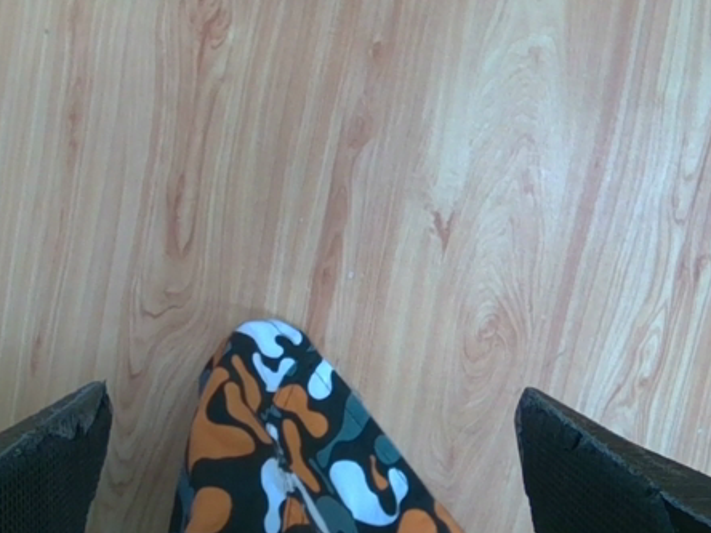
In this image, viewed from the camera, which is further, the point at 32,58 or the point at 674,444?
the point at 32,58

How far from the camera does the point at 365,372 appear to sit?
16.27 inches

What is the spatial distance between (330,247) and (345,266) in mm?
14

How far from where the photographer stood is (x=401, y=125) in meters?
0.415

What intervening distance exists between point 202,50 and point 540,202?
222mm

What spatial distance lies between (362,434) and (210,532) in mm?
161

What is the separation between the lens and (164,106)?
429 millimetres

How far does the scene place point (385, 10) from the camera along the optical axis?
0.418 meters

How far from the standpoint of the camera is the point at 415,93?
0.415m

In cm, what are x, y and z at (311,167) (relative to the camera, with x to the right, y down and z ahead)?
(-2.7, -5.9, 41.9)

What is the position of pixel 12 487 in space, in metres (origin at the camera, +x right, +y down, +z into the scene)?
(-0.050, 0.032, 0.096)

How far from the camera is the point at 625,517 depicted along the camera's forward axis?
0.097m

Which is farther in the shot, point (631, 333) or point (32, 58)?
point (32, 58)

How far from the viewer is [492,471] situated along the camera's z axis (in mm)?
404

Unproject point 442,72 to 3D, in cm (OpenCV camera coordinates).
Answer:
(5.0, -11.2, 41.4)

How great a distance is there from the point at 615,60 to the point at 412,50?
4.49 inches

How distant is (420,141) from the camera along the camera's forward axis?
1.357 ft

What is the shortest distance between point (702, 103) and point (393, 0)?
0.183 m

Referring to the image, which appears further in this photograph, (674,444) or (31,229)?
(31,229)

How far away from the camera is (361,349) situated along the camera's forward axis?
414 millimetres

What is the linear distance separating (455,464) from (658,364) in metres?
0.129
